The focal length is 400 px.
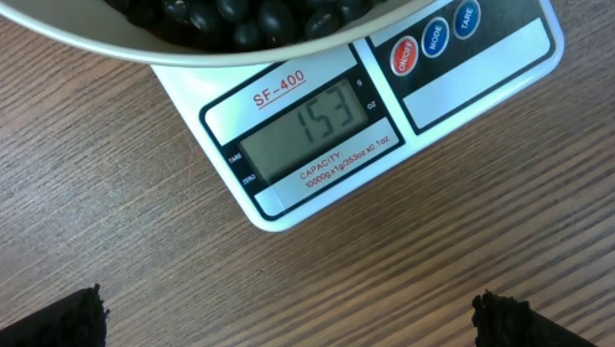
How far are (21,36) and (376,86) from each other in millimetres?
160

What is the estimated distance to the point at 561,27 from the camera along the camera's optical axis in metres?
0.182

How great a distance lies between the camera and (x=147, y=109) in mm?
181

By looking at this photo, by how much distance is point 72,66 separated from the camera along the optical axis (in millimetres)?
179

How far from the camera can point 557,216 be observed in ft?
0.628

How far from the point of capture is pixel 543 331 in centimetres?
7.7

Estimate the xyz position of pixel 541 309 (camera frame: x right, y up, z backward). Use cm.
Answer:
(11.4, -6.6, -19.7)

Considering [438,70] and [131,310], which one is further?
[131,310]

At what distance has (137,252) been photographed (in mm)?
188

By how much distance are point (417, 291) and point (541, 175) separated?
0.080m

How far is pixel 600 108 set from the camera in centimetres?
18.6

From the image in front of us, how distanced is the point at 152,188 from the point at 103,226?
0.098 feet

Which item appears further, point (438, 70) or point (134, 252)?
point (134, 252)

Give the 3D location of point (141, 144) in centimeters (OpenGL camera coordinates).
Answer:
(-7.6, 1.3, -18.3)

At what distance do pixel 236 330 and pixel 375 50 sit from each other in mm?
143

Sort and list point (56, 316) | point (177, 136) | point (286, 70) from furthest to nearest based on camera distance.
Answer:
point (177, 136)
point (286, 70)
point (56, 316)

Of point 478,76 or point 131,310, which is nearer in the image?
point 478,76

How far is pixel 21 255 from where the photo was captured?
187mm

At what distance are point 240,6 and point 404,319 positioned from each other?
0.158 m

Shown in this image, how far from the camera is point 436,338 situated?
19.7cm

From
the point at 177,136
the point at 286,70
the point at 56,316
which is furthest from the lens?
the point at 177,136

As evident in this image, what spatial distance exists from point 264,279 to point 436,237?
84 millimetres

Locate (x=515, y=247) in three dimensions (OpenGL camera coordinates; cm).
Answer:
(9.9, -3.5, -19.3)
